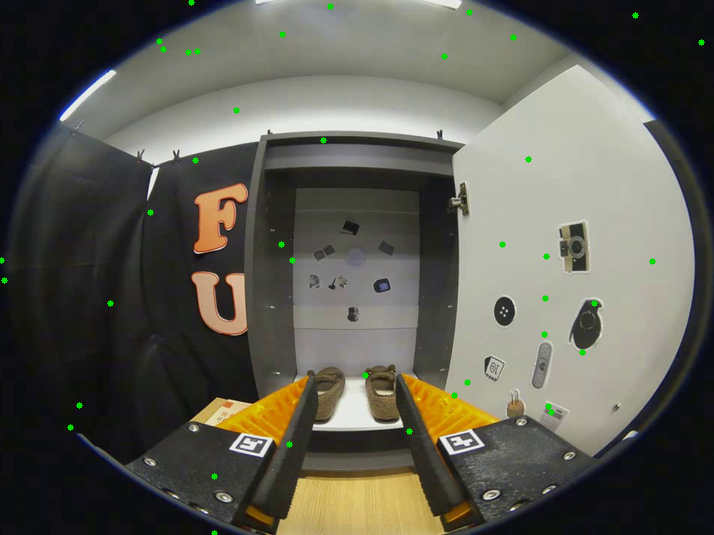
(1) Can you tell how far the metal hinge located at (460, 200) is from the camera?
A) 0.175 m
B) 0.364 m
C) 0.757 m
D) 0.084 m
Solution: B
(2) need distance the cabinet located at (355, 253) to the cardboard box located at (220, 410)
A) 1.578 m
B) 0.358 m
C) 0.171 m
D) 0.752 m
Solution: D
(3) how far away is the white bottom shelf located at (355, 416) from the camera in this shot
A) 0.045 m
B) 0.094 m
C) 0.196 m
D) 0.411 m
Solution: D
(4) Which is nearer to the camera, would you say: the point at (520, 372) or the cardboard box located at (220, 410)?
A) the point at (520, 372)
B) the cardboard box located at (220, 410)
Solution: A
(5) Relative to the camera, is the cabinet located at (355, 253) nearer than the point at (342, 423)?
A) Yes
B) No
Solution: B
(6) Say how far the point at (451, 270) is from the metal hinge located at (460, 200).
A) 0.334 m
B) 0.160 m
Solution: B
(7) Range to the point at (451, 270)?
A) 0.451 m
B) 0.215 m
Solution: A
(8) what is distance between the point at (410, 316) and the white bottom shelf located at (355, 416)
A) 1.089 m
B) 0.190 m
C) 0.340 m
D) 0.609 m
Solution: C
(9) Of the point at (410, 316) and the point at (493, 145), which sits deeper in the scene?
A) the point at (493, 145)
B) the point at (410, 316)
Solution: B
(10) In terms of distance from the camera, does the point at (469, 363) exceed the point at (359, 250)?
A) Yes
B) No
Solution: B
